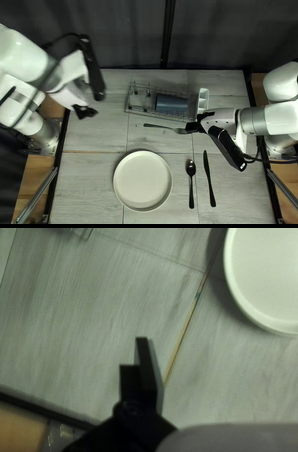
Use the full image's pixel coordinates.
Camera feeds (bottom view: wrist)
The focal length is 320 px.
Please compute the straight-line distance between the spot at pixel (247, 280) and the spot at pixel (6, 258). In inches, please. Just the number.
15.5

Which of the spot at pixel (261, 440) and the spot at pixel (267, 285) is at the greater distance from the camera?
spot at pixel (267, 285)

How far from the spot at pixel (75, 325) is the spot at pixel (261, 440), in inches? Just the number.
19.2

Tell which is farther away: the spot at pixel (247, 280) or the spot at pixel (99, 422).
spot at pixel (247, 280)

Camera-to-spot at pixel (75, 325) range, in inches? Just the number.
21.2

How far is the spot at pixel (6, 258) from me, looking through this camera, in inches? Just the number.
20.2

